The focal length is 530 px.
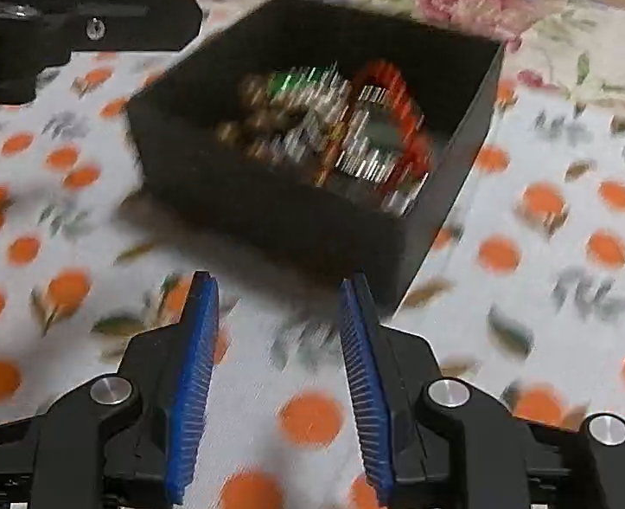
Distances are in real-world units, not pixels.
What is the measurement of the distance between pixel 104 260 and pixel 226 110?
0.323ft

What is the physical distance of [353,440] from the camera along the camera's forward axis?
17.3 cm

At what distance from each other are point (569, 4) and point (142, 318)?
1.129m

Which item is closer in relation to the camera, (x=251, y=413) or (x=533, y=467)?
(x=533, y=467)

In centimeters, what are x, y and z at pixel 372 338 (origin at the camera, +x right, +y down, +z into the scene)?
(1.1, 1.6, 10.1)

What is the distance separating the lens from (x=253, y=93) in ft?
0.775

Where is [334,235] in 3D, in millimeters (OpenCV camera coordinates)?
(8, -7, 185)

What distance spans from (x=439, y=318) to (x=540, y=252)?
5.8 centimetres

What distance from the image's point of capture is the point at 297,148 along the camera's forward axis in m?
0.229

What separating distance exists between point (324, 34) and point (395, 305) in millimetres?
156

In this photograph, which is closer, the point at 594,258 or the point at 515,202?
the point at 594,258

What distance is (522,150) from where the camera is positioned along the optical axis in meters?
0.260

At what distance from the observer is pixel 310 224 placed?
187 millimetres

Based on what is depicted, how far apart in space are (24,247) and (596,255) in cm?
26.4

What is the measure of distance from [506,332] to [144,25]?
6.52 inches

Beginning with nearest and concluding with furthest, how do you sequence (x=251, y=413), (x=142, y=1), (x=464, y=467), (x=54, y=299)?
(x=464, y=467)
(x=142, y=1)
(x=251, y=413)
(x=54, y=299)

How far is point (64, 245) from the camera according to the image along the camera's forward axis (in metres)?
0.231

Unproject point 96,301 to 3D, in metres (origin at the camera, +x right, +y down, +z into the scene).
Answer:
(-0.090, 0.022, 0.212)

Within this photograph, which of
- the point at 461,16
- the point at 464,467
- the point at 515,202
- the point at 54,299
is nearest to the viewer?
the point at 464,467

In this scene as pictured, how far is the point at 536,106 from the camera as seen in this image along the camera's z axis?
0.283 metres

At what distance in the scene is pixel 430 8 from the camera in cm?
96.8

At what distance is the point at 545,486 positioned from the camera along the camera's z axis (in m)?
0.074

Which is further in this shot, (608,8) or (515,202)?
(608,8)
